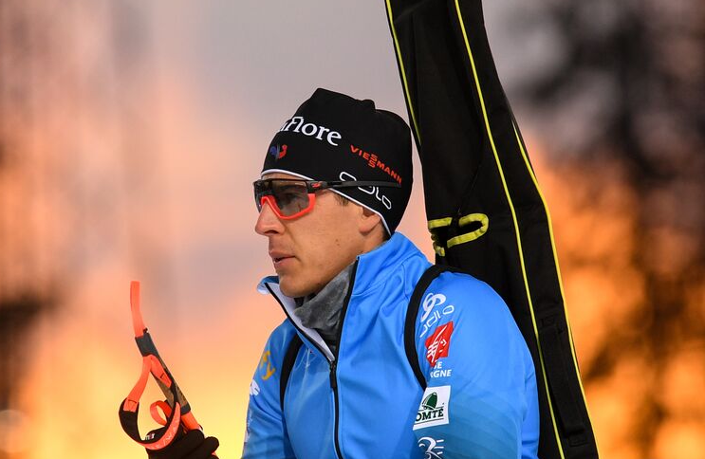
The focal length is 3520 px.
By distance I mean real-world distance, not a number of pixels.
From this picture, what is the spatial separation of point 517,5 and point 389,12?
31.3 metres

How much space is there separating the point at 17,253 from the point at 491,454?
33.7m

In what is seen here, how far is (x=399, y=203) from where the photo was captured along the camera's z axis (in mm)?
7240

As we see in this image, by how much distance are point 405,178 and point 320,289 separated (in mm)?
436

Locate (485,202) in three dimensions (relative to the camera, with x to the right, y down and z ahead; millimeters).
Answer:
(275, -56, 7292)

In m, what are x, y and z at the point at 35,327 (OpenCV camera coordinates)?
(-3.60, 1.12, 39.96)

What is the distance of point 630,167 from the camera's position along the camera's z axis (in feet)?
133

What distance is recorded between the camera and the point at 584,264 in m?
40.0

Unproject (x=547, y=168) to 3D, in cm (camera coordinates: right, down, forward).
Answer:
(221, -69, 3975)

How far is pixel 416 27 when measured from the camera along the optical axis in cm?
768

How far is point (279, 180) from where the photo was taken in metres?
7.07

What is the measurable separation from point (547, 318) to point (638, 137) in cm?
3411

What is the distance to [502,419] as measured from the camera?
638 cm

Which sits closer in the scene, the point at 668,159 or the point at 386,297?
the point at 386,297

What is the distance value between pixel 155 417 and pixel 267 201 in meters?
0.67

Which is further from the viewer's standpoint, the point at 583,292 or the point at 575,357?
the point at 583,292

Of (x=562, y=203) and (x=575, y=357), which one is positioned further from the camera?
(x=562, y=203)

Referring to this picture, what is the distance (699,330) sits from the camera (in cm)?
4144

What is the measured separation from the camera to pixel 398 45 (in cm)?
773

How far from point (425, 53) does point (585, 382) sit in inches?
1200

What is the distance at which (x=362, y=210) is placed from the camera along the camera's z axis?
7067mm
